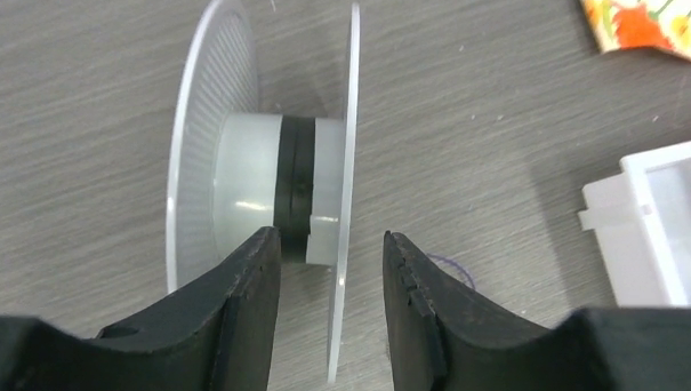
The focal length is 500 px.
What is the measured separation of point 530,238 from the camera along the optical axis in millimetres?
379

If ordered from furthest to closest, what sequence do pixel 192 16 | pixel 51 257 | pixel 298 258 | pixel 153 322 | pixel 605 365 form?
pixel 192 16, pixel 51 257, pixel 298 258, pixel 153 322, pixel 605 365

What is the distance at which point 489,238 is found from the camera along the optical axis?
378 millimetres

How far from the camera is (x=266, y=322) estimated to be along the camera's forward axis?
125 millimetres

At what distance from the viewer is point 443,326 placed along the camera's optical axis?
0.08m

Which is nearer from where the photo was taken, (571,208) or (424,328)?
(424,328)

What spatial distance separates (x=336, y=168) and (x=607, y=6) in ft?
0.94

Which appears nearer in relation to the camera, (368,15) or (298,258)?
(298,258)

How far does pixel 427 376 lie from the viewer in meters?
0.08

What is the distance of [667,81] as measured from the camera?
402 millimetres

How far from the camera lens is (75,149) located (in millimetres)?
374

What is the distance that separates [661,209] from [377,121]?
232 millimetres

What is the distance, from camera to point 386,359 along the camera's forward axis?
1.187 ft

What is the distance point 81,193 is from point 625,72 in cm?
44.1

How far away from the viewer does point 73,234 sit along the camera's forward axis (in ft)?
1.20

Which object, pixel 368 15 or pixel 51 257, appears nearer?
pixel 51 257

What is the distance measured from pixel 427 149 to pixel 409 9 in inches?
4.64

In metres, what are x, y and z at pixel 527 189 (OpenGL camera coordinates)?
(0.141, 0.005, -0.384)

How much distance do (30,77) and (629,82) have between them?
0.48 meters

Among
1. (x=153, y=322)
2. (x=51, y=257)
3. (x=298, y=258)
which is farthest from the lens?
(x=51, y=257)

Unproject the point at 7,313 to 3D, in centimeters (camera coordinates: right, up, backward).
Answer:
(-24.6, -8.6, -35.5)

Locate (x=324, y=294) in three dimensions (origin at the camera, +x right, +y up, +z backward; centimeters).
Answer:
(-1.5, -7.3, -36.7)

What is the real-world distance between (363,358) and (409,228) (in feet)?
0.33
